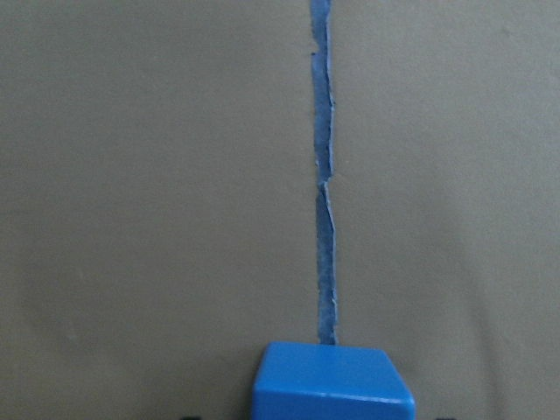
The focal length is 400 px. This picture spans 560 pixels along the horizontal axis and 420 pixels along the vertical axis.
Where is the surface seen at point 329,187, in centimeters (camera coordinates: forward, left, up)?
(17.7, -2.1, 0.9)

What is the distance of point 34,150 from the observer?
185mm

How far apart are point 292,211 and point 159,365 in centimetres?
9.0

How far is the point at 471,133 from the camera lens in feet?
0.57

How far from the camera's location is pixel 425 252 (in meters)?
0.17

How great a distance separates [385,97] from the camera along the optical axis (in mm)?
177

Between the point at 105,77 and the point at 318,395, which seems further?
the point at 105,77

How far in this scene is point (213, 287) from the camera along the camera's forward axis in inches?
7.03

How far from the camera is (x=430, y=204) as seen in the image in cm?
17.5

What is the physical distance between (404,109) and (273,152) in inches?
2.37

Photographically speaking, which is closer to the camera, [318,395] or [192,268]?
[318,395]

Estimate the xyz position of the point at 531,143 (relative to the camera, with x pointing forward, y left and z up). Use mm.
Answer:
(173, -107, 28)

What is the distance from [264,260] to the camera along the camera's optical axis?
0.18 meters

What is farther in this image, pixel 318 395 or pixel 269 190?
pixel 269 190

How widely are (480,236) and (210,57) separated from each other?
5.60 inches

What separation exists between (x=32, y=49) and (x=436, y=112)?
0.607 ft

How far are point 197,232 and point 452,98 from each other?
4.96 inches

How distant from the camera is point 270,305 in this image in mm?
177

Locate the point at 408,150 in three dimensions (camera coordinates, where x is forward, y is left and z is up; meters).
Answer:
(0.176, -0.055, 0.025)

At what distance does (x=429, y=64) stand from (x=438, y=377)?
13.5cm

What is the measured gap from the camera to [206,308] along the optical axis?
0.585 feet
